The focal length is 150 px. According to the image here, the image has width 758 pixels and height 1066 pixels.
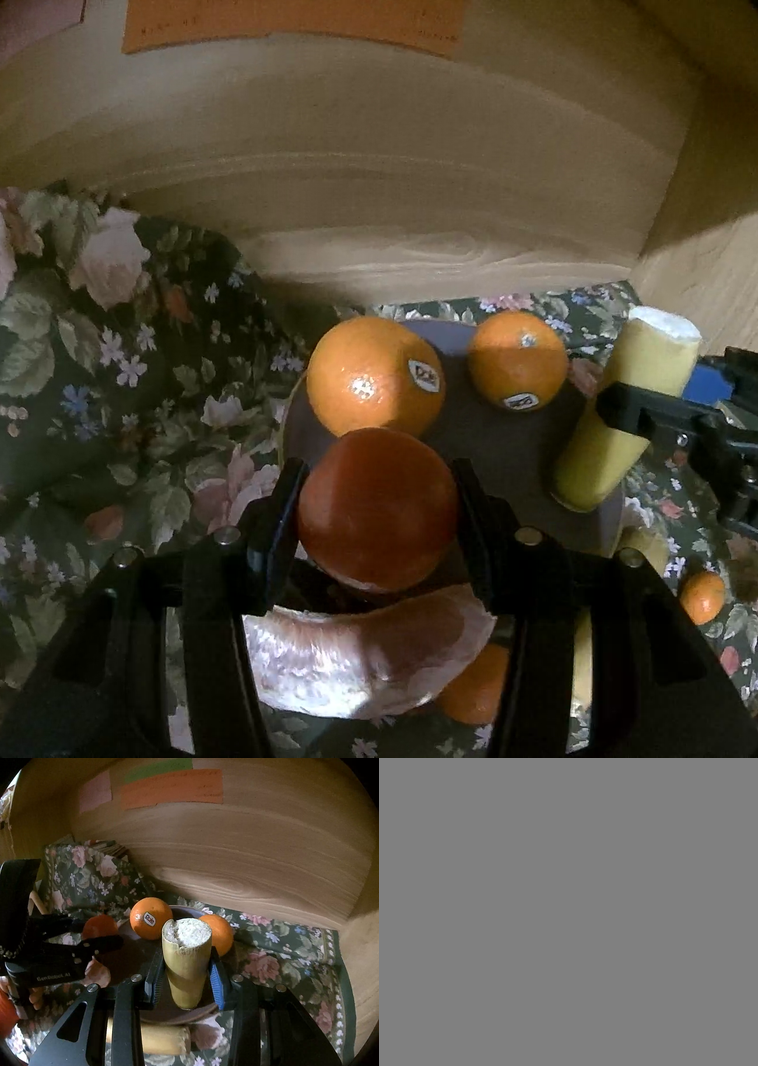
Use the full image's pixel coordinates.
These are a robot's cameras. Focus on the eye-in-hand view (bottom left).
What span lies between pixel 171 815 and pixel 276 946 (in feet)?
0.954

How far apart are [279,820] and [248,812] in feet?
0.166

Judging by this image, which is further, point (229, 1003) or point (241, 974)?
point (241, 974)

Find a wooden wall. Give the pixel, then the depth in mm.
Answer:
(237,865), 233 mm

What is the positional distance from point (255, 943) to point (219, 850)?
168 millimetres

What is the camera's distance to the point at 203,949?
92mm

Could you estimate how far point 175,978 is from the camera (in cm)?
10.1

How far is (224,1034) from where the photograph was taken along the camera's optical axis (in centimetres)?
12.6

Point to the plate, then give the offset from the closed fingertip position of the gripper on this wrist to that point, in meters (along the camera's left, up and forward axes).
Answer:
(180, 1016), offset (0.007, -0.078, 0.007)

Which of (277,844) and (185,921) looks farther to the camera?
(277,844)

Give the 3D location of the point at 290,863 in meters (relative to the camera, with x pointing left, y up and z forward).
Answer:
(-0.173, 0.085, 0.185)

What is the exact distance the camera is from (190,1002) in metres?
0.127

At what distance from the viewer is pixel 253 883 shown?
0.242 m

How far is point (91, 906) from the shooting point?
26.4 cm

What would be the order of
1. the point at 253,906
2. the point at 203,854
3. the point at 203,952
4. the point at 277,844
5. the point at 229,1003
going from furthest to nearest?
the point at 253,906 > the point at 203,854 > the point at 277,844 > the point at 203,952 > the point at 229,1003

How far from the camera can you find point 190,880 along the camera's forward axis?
0.292 metres

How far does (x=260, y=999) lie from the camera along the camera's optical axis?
62mm

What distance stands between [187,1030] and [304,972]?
201 mm

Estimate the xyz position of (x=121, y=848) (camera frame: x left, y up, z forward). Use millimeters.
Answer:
(149, 156, 293)
